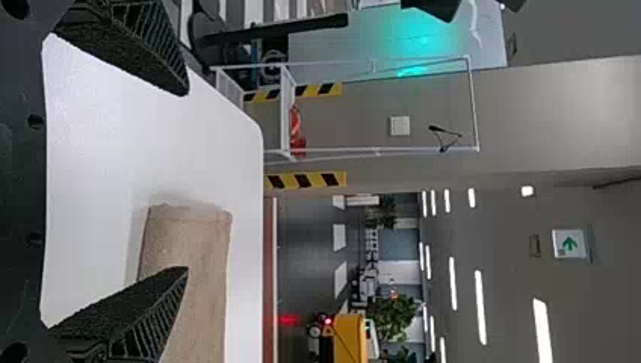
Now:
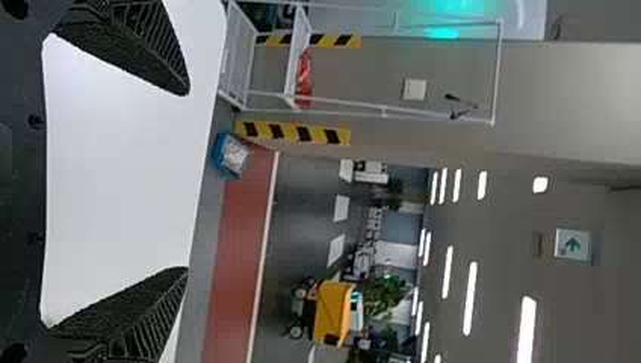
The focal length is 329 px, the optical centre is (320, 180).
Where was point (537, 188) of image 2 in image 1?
[525, 193]
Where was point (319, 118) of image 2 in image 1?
[315, 164]
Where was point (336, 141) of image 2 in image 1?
[334, 183]
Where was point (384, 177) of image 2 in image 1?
[375, 199]
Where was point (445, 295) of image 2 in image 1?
[455, 307]
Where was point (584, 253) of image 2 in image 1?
[582, 251]
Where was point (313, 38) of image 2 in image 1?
[298, 90]
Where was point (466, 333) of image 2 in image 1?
[483, 343]
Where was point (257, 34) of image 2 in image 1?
[244, 92]
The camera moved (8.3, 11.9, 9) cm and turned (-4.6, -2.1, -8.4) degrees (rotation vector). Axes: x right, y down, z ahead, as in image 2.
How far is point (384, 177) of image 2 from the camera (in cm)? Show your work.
Same point in image 1: (375, 199)
Lens distortion: small
With the camera's turn undone = (375, 199) rotated by (4.6, 2.1, 8.4) degrees = (386, 181)
Shift in y = 181 - 177 = 4 px, too small to triangulate
Depth by eye ≈ 911.4 cm
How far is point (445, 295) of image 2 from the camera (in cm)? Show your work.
Same point in image 1: (455, 307)
Lens distortion: small
With the camera's turn undone = (455, 307) rotated by (4.6, 2.1, 8.4) degrees = (447, 298)
Shift in y = 298 - 295 = 3 px, too small to triangulate
Depth by eye ≈ 793.9 cm
